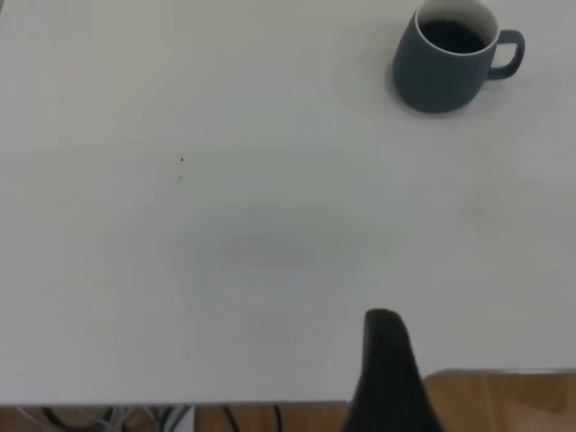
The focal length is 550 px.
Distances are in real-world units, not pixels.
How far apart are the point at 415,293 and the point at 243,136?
229 mm

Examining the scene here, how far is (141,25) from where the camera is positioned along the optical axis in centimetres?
61.6

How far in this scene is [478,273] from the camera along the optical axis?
49.9cm

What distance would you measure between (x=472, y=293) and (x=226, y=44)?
1.203 ft

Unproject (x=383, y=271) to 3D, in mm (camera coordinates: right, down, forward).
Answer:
(81, 44, 497)

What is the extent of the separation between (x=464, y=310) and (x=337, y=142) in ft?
0.667

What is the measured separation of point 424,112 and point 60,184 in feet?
1.207

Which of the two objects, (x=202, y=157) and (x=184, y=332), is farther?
(x=202, y=157)

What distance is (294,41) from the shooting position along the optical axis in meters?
0.611

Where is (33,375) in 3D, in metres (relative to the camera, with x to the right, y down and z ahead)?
(-0.212, 0.125, 0.453)

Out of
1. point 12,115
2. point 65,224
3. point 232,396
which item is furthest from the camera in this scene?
point 12,115

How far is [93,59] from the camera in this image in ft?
1.949

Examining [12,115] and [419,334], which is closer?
[419,334]

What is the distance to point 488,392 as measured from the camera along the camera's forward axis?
141.7cm

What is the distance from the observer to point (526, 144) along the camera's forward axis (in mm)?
559

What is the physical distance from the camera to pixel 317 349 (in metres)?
0.466

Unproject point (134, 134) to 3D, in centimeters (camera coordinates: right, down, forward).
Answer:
(-16.0, -8.8, 55.4)

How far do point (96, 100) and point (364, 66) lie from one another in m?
0.284

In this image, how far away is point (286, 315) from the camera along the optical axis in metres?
0.478

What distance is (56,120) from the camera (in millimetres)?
560

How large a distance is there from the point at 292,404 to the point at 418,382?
1.248 feet

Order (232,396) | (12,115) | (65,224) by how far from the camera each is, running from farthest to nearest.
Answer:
(12,115) → (65,224) → (232,396)
